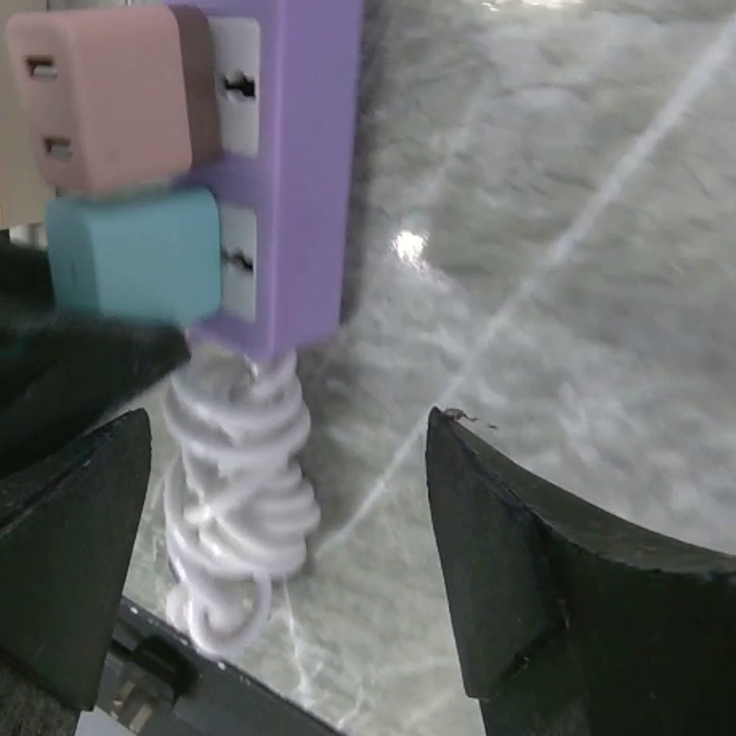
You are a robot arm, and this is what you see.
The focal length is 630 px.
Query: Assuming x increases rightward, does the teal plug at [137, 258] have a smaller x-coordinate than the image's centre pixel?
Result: yes
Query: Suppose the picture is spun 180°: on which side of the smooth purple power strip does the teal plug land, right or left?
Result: right
